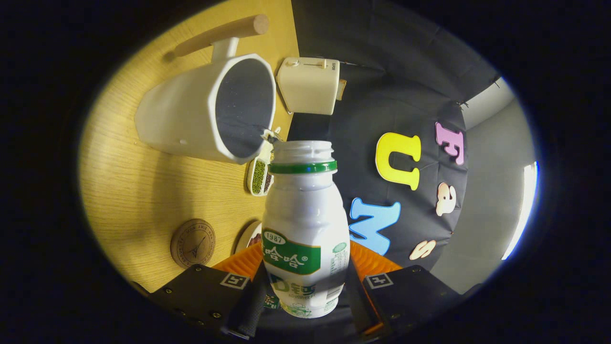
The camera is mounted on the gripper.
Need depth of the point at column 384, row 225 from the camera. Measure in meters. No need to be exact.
0.71 meters.
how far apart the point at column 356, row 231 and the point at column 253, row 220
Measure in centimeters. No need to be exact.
51 centimeters.
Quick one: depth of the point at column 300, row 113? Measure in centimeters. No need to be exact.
71 centimeters.
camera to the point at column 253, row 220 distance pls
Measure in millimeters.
417 millimeters.
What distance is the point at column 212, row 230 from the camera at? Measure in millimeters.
207 millimeters.
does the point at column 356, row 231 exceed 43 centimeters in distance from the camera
Yes.
